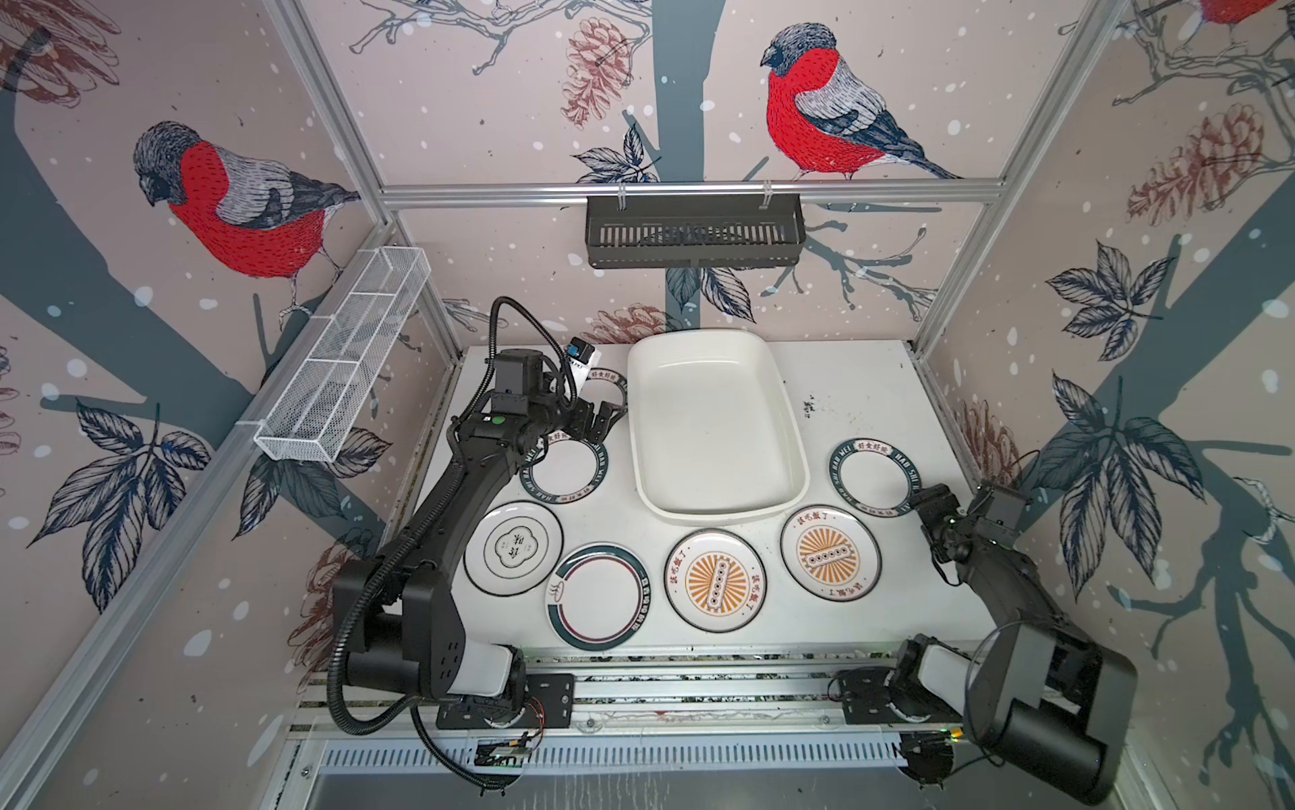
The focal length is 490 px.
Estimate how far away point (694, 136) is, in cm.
90.5
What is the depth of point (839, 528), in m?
0.923
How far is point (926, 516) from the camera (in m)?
0.802
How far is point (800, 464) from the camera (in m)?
0.921
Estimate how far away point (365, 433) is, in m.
0.935
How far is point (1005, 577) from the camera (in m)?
0.553
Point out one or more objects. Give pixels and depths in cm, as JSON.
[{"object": "horizontal aluminium frame bar", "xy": [957, 190], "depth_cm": 94.9}, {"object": "white plastic bin", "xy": [715, 435], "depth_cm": 105.9}, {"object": "black wire shelf basket", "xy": [624, 231], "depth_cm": 95.6}, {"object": "white plate black cloud emblem", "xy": [512, 548], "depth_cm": 90.5}]
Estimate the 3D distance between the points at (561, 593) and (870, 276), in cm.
94.1
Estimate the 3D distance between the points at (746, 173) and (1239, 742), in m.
1.054
